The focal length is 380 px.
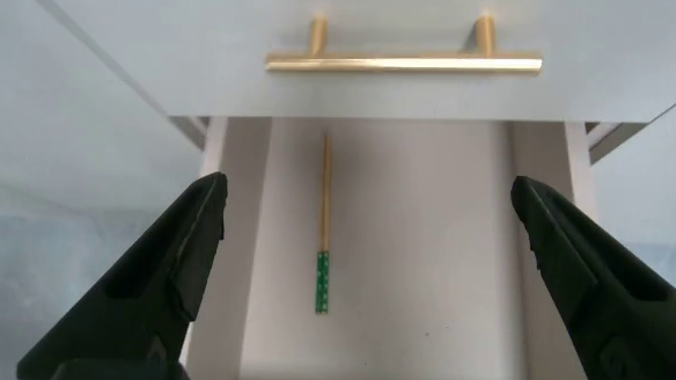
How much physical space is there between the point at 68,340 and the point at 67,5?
0.243m

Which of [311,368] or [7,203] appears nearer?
[311,368]

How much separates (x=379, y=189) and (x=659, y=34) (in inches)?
13.09

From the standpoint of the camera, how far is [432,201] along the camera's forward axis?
0.508 meters

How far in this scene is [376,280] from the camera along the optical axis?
1.548ft

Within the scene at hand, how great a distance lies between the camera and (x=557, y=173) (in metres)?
0.362

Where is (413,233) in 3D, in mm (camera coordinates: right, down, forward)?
(99, 57, 493)

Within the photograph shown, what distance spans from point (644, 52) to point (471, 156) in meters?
0.279

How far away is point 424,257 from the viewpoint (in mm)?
479

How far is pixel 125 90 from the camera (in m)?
0.316

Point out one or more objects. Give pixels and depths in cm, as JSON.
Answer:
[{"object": "chopsticks", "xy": [322, 224], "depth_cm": 50.1}]

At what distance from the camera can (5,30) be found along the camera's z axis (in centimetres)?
25.4

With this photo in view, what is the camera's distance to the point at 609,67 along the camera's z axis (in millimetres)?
270

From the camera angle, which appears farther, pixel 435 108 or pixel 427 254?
pixel 427 254

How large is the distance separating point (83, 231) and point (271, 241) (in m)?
0.700

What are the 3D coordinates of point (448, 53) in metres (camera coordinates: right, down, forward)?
(0.072, -0.088, 0.245)

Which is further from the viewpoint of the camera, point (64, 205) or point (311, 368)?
point (64, 205)

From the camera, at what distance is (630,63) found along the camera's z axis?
0.265m
